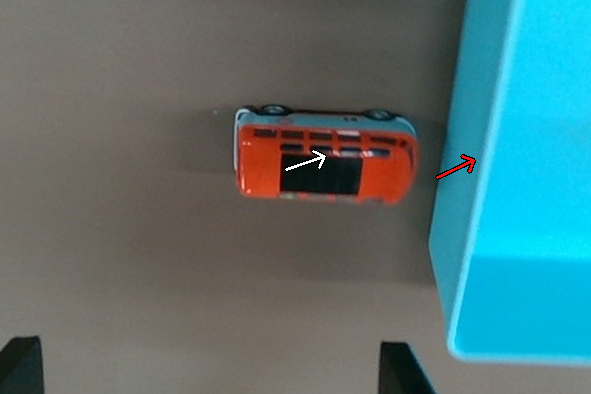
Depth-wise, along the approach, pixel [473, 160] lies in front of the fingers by 15 cm.
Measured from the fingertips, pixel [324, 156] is 20 cm away.
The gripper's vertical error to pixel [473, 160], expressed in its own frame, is 4 cm up.
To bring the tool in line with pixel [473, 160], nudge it right.
